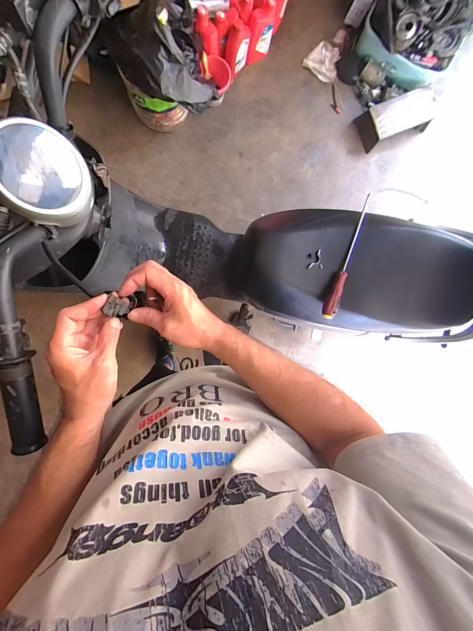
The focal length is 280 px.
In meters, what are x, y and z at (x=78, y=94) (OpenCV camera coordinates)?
(-0.756, -1.057, 1.297)

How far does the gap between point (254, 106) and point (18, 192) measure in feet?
5.041

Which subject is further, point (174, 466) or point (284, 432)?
point (284, 432)

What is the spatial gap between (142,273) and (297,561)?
11.98 inches

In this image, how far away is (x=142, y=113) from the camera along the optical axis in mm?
1297

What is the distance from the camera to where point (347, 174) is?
160.4 centimetres

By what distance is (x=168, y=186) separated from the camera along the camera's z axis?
1393mm

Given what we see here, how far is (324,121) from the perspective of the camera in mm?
1544

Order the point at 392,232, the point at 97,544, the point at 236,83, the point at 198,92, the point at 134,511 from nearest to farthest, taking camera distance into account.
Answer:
the point at 97,544 < the point at 134,511 < the point at 392,232 < the point at 198,92 < the point at 236,83

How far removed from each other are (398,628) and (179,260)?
3.589 feet

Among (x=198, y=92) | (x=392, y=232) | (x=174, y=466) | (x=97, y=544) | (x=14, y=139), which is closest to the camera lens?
(x=97, y=544)

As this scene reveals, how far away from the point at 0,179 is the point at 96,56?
1431 mm

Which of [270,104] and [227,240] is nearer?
[227,240]

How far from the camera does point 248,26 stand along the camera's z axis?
124.5 cm

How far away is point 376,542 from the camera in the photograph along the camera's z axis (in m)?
0.200

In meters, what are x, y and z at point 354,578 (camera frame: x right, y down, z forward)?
(0.072, 0.162, 0.173)

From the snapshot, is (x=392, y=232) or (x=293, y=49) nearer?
(x=392, y=232)

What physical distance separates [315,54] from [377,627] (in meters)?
2.113

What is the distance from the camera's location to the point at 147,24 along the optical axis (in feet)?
2.997

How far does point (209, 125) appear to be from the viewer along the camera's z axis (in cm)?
142.0

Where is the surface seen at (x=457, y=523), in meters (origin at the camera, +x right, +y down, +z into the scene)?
(0.175, 0.166, 0.225)

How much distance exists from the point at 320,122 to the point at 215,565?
191.4 centimetres

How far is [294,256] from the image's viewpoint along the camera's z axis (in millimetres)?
675
